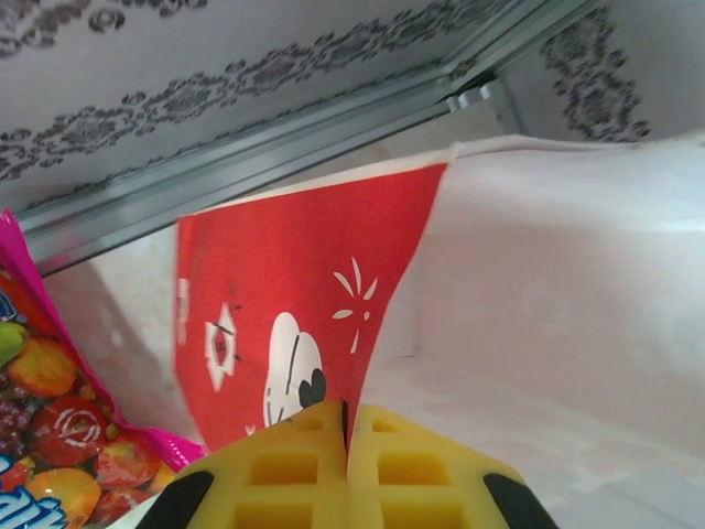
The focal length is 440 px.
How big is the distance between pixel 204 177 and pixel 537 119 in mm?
330

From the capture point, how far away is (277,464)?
7.2cm

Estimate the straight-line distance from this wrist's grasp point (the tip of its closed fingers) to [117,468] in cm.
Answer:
25.6

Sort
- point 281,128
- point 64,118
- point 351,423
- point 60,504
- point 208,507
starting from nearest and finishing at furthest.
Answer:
point 208,507
point 351,423
point 64,118
point 60,504
point 281,128

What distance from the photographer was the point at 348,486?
0.06 m

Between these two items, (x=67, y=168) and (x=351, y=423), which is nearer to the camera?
(x=351, y=423)

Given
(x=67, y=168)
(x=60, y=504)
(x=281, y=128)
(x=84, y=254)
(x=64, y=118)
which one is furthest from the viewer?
(x=281, y=128)

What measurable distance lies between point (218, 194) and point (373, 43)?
0.17 metres

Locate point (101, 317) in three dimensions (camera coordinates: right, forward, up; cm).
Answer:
(-17.7, 31.3, -3.6)

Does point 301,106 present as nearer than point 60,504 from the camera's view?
No

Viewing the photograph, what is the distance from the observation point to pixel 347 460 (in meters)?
0.07

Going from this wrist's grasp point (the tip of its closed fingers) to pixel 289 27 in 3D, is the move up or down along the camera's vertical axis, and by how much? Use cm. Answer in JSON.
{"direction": "up", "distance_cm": 16.4}

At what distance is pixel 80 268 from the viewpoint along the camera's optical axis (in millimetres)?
309

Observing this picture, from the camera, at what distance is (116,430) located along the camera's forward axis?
0.28m

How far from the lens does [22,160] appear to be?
0.25m

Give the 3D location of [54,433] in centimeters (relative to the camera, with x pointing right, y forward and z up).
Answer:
(-17.7, 26.0, -10.0)

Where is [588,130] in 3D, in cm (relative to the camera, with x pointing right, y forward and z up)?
(22.3, 39.4, 12.6)

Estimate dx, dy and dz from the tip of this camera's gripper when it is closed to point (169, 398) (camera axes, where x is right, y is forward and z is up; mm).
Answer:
(-134, 233, -65)

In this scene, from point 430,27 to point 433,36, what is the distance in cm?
3.2

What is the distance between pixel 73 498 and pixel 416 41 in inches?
16.10

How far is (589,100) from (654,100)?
0.05 m

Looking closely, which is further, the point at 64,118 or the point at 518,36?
the point at 518,36

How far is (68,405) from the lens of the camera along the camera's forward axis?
10.54 inches

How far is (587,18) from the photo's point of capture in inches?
13.80

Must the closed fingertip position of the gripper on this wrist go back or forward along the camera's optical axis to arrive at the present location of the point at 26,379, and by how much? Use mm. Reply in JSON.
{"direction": "forward", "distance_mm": 166}

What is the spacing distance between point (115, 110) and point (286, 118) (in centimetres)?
17.8

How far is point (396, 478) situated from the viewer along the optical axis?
0.241 ft
